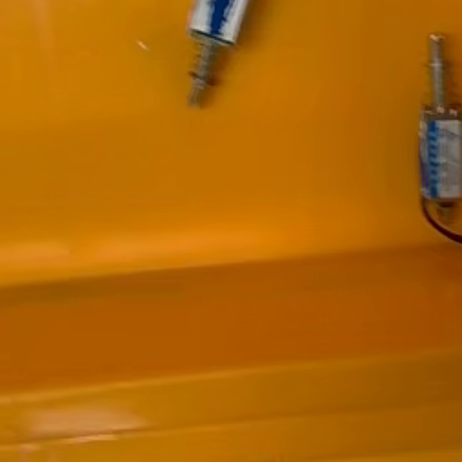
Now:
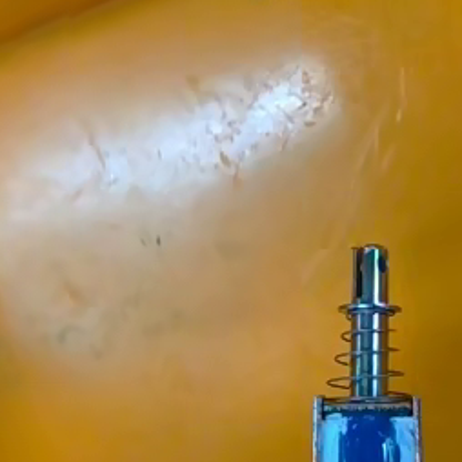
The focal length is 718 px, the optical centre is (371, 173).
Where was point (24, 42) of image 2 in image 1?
out of view
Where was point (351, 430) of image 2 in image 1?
out of view
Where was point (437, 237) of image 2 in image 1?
out of view
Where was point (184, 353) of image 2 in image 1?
out of view
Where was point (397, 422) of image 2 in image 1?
out of view
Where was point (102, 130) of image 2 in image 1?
out of view
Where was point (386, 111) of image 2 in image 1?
out of view
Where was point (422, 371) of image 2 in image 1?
out of view
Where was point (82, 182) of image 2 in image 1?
out of view
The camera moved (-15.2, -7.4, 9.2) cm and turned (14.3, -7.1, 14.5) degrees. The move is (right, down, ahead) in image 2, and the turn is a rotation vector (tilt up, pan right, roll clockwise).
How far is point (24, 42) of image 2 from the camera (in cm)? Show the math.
Match in image 1: out of view, so can't triangulate
Depth by eye ≈ 15.3 cm
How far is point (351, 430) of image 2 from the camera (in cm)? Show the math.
Match in image 1: out of view, so can't triangulate
Depth by eye ≈ 10.0 cm
